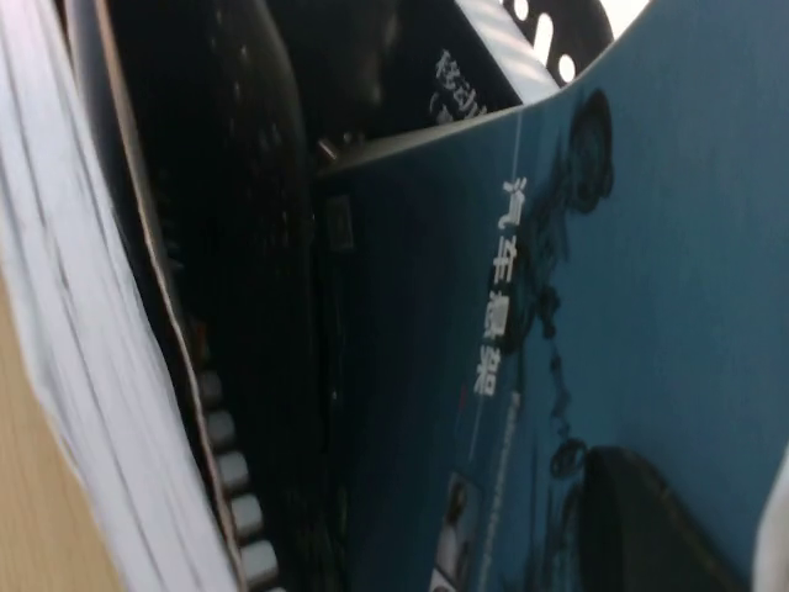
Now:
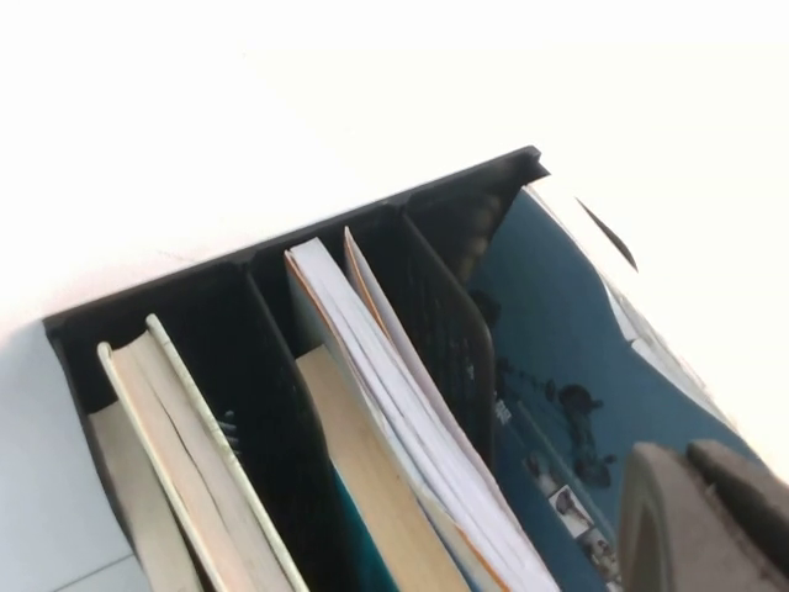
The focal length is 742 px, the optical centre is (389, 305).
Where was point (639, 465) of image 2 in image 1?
on the gripper
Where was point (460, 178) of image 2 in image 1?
out of view
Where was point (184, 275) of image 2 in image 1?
out of view
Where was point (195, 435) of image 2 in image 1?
out of view
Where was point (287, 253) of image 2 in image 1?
out of view
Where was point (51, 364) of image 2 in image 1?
out of view
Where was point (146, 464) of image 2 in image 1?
out of view
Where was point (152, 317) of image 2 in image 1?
out of view
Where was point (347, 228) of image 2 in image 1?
out of view
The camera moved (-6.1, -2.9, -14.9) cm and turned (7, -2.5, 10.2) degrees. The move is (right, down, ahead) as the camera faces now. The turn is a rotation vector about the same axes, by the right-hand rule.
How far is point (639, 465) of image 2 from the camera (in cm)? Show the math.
Same point in image 1: it moves with the camera, so can't triangulate
Estimated depth ≈ 10.6 cm
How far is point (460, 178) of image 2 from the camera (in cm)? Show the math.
Same point in image 1: out of view, so can't triangulate
Estimated depth ≈ 35.8 cm
